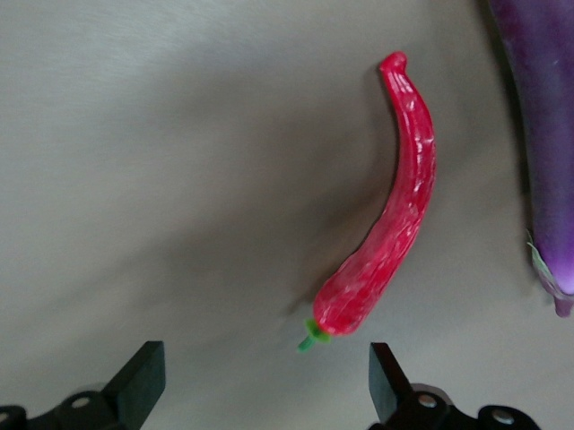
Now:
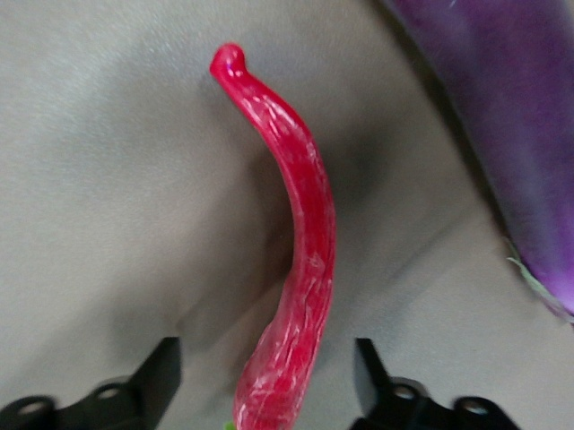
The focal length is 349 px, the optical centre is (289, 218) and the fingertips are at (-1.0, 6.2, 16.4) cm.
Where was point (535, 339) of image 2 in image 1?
[525, 311]
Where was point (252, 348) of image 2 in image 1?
[333, 271]
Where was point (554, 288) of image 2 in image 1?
[555, 268]
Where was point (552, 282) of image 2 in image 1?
[555, 264]
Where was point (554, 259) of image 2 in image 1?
[562, 247]
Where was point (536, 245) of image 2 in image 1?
[552, 235]
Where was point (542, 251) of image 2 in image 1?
[555, 240]
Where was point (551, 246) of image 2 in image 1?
[563, 237]
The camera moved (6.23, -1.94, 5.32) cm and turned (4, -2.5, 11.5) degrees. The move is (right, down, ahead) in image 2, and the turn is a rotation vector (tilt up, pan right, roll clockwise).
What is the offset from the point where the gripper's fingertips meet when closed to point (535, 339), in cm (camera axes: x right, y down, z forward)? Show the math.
Match in image 1: (525, 311)
Lens distortion: small
Without the rotation = (525, 311) rotated by (-4, 2.5, -11.5) degrees = (569, 288)
Disparity in y = 288 − 339 = -51 px
Pixels from centre = 288 − 218 = 70 px
Depth = (focal length × move down − pixels from centre × move ahead) ÷ disparity = (349 × (-1.94) − 70 × 5.32) ÷ (-51) = (-677.06 − 372.4) ÷ (-51) = -1049.46 ÷ (-51) = 20.6 cm
Right of the camera ≈ 14.7 cm
Down from the camera ≈ 7.2 cm
Offset = (right, down, depth) − fingertips = (14.7, 7.2, 20.6) − (-1.0, 6.2, 16.4) = (15.7, 1.0, 4.2) cm
Between the fingers? no
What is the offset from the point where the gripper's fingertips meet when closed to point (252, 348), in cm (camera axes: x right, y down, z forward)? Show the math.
Match in image 1: (333, 271)
Lens distortion: small
Without the rotation = (333, 271) rotated by (-4, 2.5, -11.5) degrees = (361, 285)
Disparity in x = 361 − 252 = 109 px
Pixels from centre = 361 − 289 = 72 px
Depth = (focal length × move right − pixels from centre × move ahead) ÷ disparity = (349 × 6.23 − 72 × 5.32) ÷ 109 = (2174.27 − 383.04) ÷ 109 = 1791.23 ÷ 109 = 16.4 cm
Right of the camera = (x − centre x) × depth ÷ focal length = (252 − 289) × 16.4 ÷ 349 = -1.7 cm
Down from the camera = (y − centre y) × depth ÷ focal length = (348 − 218) × 16.4 ÷ 349 = 6.1 cm
Offset = (right, down, depth) − fingertips = (-1.7, 6.1, 16.4) − (-1.0, 6.2, 16.4) = (-0.7, -0.1, 0.0) cm
Between the fingers? yes
